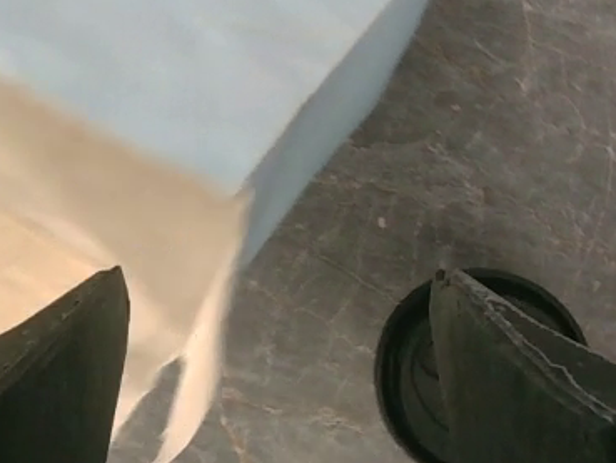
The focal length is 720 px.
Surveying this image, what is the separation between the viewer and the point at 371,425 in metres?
0.39

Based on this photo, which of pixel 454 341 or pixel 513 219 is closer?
pixel 454 341

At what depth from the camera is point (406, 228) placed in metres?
0.40

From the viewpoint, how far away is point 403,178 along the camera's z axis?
1.300 ft

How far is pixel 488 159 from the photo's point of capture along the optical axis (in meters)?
0.40

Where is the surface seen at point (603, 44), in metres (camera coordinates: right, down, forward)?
(0.161, -0.102, 0.394)

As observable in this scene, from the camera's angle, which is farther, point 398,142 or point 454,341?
point 398,142

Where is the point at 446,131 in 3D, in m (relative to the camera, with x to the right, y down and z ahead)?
(0.076, -0.055, 0.396)

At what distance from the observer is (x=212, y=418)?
0.40m

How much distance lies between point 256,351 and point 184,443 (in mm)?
62

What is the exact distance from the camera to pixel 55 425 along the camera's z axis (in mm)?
101

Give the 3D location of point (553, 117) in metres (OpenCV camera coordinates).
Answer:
(0.133, -0.062, 0.394)

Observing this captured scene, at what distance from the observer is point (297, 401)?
395 millimetres

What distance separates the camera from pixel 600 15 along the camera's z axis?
15.55 inches

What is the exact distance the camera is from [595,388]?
87 mm

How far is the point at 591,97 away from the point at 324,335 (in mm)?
194

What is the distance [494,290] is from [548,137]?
128mm

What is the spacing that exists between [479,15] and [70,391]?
0.35m

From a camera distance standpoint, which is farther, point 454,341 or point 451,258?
point 451,258

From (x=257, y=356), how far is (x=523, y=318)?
0.29 metres
